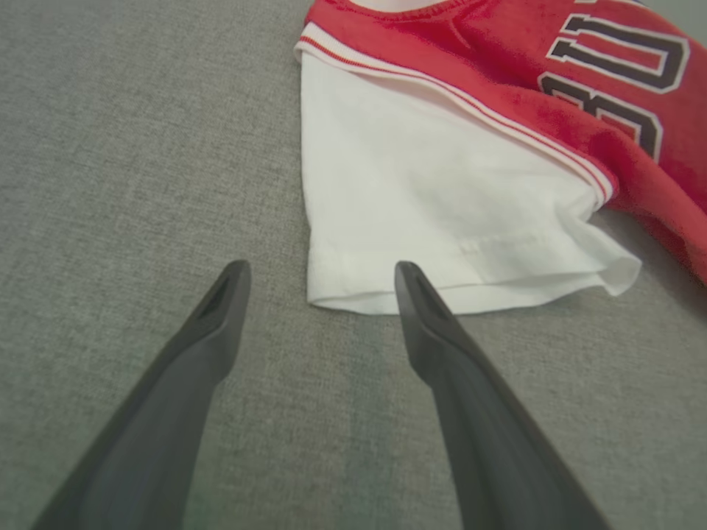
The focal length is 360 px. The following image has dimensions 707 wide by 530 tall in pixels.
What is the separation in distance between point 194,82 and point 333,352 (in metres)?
0.12

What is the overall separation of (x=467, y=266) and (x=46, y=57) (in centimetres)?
18.5

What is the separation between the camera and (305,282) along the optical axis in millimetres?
119

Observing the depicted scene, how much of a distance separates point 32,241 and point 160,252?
0.122 feet

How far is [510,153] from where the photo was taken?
0.16 m

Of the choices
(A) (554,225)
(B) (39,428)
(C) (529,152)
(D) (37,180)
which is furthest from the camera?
(C) (529,152)

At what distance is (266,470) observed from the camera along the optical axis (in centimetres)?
9.6

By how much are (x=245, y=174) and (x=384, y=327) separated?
0.07m

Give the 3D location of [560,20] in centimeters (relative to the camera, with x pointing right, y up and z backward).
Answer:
(10.8, 12.8, -19.2)

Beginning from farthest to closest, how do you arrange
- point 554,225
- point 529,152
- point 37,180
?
point 529,152 → point 554,225 → point 37,180

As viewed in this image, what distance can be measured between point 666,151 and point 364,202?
14.1cm

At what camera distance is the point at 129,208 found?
110 millimetres

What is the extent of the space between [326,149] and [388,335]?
0.08 meters

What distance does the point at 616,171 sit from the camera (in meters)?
0.17

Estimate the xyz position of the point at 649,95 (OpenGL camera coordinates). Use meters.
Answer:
(0.134, 0.077, -0.171)

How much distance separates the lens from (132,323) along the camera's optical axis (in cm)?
9.7

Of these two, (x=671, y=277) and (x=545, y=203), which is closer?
(x=545, y=203)

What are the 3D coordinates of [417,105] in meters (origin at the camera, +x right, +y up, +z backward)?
(0.028, 0.072, -0.163)

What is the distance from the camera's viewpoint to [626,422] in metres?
0.14

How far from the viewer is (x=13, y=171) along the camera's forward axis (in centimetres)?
10.2

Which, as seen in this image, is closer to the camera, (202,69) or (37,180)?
(37,180)

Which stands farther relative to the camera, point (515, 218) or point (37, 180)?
point (515, 218)

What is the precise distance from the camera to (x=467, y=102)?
0.550ft
